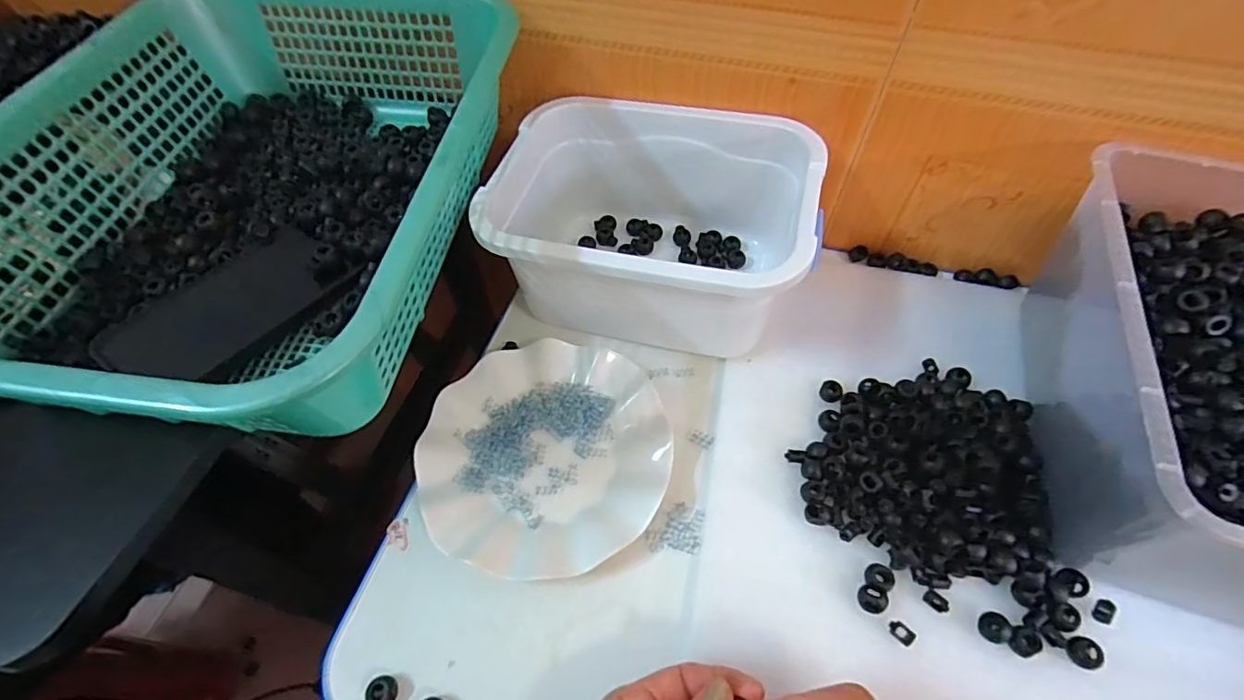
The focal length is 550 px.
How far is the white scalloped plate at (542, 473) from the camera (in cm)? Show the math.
Opposite edges: (413, 459), (674, 459)
True size ≈ 19.5 cm
Apparent size = 674 - 413 = 261 px
Depth = focal length * true size / apparent size = 550 * 19.5 / 261 = 41.1 cm
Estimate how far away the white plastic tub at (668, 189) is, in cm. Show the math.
Opposite edges: (470, 227), (821, 227)
True size ≈ 29.9 cm
Apparent size = 821 - 470 = 351 px
Depth = focal length * true size / apparent size = 550 * 29.9 / 351 = 46.9 cm
